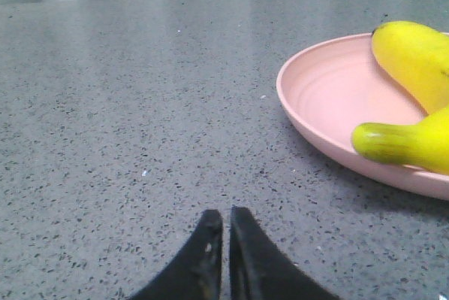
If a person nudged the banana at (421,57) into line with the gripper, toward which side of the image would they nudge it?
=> Left
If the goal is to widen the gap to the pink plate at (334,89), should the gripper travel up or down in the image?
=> Down
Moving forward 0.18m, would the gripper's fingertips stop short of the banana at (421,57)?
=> No
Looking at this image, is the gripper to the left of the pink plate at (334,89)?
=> Yes
